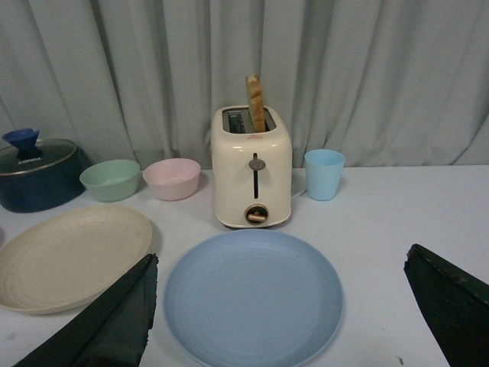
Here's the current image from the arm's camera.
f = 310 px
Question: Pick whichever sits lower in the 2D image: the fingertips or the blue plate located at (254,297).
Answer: The blue plate located at (254,297).

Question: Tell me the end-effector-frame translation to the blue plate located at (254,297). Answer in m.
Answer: right by 0.003, down by 0.251, forward by 0.193

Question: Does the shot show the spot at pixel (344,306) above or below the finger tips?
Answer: Below.

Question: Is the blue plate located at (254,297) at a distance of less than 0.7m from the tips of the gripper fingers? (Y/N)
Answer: Y.

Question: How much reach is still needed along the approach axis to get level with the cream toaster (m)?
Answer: 0.326

